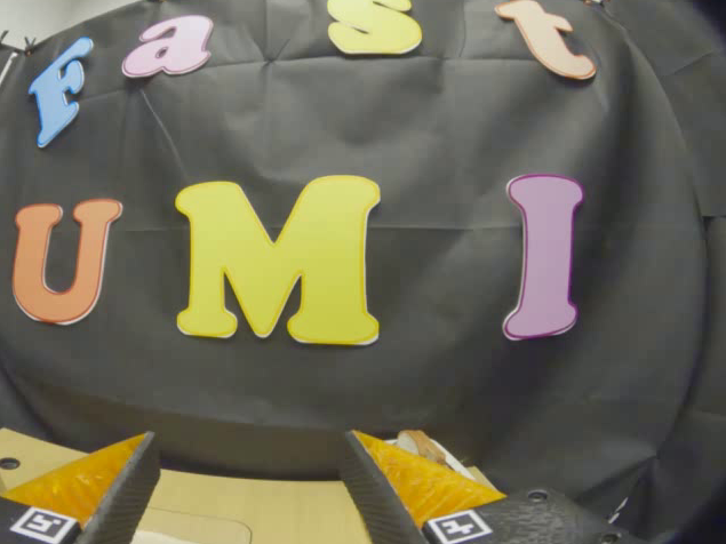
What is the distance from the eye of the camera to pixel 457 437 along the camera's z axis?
2.029 feet

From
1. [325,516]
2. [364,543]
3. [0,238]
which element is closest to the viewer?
[364,543]

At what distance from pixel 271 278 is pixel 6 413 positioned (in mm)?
885

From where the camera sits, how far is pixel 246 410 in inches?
23.26

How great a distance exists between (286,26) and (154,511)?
1122mm

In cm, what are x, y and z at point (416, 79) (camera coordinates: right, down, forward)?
(13.0, -40.5, 62.6)

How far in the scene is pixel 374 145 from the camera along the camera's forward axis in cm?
61.9

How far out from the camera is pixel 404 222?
0.600 metres

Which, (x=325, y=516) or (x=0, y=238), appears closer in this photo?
(x=325, y=516)

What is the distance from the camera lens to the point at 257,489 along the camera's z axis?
1.964 feet

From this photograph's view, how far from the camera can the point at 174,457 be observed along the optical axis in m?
0.609

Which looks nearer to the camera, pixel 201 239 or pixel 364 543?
pixel 364 543

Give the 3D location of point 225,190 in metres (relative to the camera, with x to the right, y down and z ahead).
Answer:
(-0.230, -0.167, 0.613)

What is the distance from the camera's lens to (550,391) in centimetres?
61.5

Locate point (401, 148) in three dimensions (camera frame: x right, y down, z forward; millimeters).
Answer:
(78, -238, 617)

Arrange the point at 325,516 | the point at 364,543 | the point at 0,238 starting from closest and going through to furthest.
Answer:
the point at 364,543 < the point at 325,516 < the point at 0,238

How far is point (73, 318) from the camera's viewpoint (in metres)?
0.600

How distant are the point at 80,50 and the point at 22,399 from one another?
115.1cm

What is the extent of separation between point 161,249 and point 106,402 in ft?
1.261

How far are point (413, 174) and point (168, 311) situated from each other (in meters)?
0.509

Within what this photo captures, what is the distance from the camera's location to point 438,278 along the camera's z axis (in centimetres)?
58.9

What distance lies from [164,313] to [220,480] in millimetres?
408
